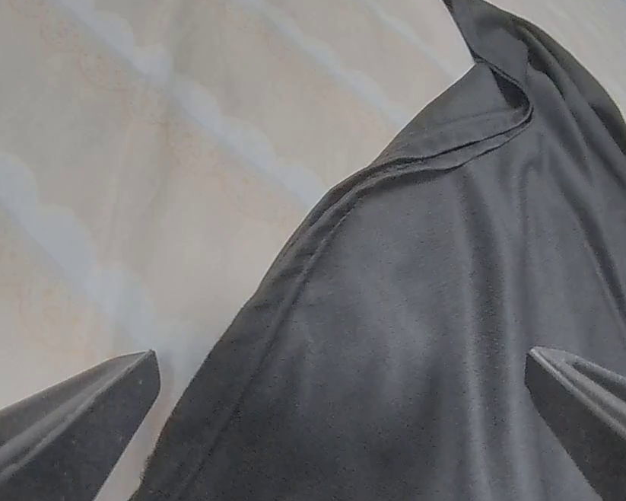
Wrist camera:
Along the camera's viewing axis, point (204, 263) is 5in out.
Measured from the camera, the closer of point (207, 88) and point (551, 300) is point (207, 88).
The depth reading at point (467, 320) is 6in.
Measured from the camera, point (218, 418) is 4in away.
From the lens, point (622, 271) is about 8in away.
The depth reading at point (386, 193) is 7in.
